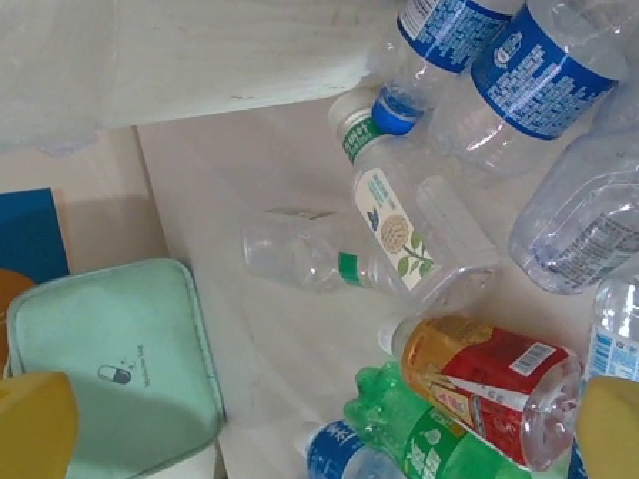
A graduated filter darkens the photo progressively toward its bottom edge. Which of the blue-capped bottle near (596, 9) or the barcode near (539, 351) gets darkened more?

the barcode

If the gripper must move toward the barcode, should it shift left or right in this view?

right

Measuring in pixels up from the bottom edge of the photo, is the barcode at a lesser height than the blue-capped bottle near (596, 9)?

yes

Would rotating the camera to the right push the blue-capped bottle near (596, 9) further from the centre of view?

no

